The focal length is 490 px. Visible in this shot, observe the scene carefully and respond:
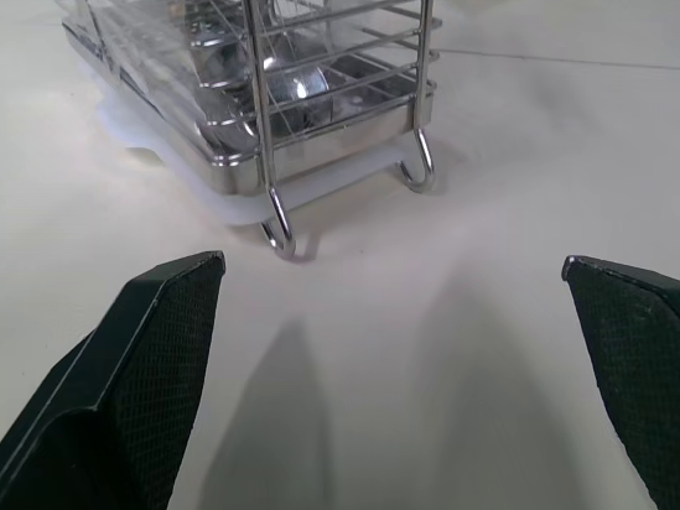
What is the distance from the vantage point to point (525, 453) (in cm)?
9.8

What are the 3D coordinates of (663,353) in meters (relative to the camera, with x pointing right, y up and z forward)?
(0.047, -0.014, 0.073)

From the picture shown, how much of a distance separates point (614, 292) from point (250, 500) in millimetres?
76

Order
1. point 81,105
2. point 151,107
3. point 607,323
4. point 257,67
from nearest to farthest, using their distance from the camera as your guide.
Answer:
point 607,323
point 257,67
point 151,107
point 81,105

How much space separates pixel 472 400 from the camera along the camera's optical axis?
0.108 meters

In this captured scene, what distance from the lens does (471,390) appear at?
110 millimetres

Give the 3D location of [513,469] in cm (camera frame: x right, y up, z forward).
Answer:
(3.3, -4.1, 9.6)

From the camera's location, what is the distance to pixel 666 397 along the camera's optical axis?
7.1cm

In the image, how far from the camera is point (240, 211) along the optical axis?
14.7 cm

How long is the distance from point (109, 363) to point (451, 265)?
0.335 feet

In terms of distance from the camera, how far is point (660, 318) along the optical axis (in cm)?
7.3

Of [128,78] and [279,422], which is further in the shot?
[128,78]

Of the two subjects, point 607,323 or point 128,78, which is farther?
point 128,78

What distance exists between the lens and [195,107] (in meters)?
0.143

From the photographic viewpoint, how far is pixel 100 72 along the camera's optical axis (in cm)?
20.8

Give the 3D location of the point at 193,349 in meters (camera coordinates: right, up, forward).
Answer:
(-0.025, -0.016, 0.083)

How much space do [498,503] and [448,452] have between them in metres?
0.012

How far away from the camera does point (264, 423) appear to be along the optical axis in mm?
105

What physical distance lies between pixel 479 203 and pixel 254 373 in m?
0.094

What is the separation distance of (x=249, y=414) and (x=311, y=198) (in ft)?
0.256

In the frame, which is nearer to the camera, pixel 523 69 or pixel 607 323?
pixel 607 323

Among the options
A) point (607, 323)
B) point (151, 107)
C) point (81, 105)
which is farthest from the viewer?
point (81, 105)

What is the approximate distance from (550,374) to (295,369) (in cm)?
5.7
